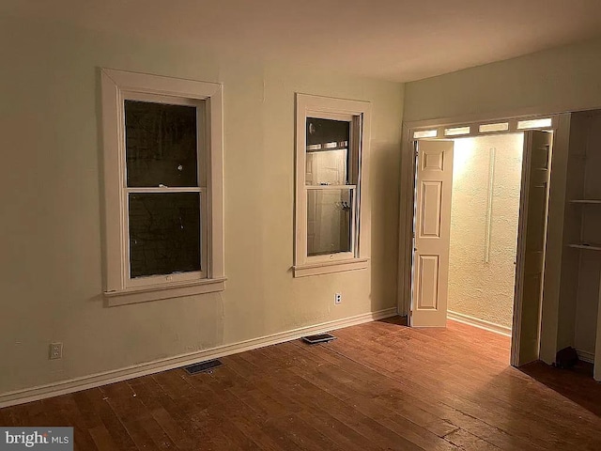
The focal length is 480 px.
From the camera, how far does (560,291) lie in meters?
3.96

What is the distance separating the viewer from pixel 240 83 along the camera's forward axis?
161 inches

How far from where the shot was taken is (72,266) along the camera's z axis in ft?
11.3

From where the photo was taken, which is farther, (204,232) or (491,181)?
(491,181)

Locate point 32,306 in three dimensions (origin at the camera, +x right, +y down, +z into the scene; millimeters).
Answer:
(-1867, 566, 3312)

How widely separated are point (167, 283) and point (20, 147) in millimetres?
1453

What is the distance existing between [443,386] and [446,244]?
1746 mm

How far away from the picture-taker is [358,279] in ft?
16.8

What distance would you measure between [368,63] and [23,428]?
386 cm

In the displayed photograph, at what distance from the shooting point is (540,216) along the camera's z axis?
4.00m

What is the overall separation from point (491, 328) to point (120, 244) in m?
3.73

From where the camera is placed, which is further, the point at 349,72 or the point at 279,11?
the point at 349,72

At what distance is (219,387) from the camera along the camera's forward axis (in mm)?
3576

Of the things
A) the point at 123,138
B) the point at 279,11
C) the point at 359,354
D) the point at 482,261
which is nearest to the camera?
the point at 279,11

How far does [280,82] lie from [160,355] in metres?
2.58

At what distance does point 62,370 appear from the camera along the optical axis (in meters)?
3.45

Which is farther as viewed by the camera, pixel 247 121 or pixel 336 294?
pixel 336 294

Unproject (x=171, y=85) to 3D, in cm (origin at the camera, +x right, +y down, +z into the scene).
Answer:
(-101, -109, 372)

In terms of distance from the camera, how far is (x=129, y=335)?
12.2 ft

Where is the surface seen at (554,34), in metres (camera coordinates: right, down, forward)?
(1.85, -1.39, 3.47)

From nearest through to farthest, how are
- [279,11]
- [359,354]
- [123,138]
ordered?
[279,11]
[123,138]
[359,354]

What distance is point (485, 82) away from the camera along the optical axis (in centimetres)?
442

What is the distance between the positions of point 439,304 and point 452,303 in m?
0.46
